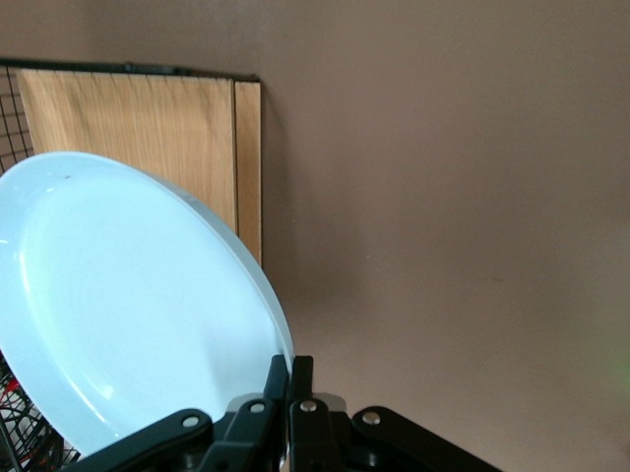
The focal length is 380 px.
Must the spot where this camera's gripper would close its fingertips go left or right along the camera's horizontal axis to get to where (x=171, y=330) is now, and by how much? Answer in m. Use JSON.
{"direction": "left", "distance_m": 0.059}

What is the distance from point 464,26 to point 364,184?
0.198 metres

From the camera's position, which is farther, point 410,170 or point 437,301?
point 437,301

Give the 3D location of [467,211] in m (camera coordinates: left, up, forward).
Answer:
(-0.188, 0.032, 0.478)

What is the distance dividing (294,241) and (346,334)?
164 mm

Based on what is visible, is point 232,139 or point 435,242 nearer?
point 232,139

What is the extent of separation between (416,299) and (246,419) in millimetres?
449

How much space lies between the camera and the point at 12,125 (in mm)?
438

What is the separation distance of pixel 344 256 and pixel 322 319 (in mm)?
104

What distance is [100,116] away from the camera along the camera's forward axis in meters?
0.280

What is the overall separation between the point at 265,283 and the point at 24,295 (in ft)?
0.479

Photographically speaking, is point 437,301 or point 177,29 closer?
point 177,29

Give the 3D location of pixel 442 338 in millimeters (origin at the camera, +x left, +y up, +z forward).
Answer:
(-182, -148, 555)

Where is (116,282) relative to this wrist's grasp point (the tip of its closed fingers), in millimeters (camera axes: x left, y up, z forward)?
(86, 38, 19)

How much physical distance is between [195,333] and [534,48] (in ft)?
1.457

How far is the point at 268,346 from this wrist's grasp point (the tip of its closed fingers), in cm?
1.7

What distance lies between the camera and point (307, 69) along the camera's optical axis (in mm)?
416

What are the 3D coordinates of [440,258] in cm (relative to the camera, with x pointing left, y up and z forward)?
(-16.3, -2.7, 50.4)

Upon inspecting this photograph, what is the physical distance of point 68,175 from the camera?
162mm

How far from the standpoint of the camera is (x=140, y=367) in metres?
0.199

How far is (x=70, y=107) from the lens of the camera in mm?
278

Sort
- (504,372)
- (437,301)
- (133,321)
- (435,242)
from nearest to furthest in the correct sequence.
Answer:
(133,321) → (435,242) → (437,301) → (504,372)

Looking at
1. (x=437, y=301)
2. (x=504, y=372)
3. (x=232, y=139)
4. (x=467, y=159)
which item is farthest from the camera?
(x=504, y=372)

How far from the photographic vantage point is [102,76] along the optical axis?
27.0cm

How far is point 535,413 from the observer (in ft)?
2.007

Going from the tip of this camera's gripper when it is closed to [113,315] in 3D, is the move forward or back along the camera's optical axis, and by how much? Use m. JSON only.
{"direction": "forward", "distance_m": 0.028}

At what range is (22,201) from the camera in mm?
169
